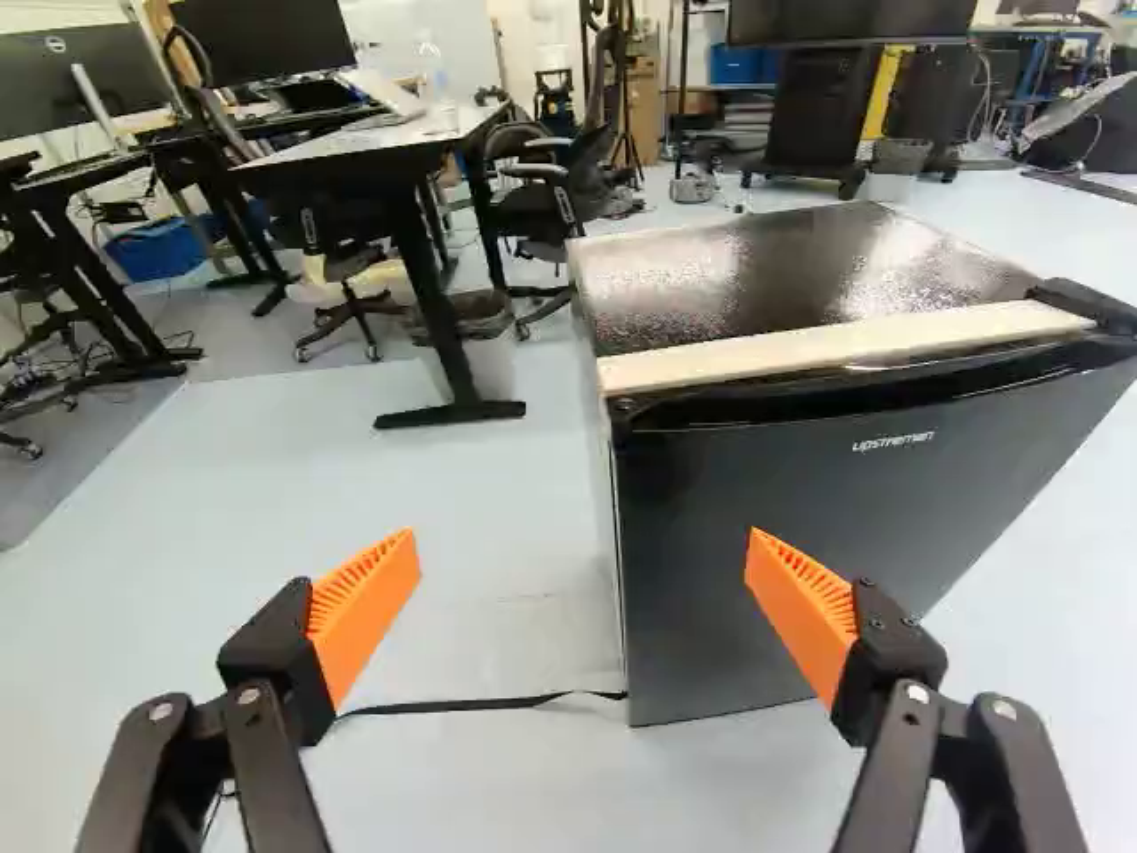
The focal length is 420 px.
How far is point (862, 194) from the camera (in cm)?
324.5
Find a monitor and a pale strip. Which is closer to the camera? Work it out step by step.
Monitor: at (254, 39), depth ~ 144.1 cm
Pale strip: at (894, 336), depth ~ 35.0 cm
Compare the depths: 35.0 < 144.1
Answer: pale strip
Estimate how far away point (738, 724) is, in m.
0.821
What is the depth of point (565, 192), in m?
1.409
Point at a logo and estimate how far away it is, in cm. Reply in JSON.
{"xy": [917, 436], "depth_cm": 34.9}
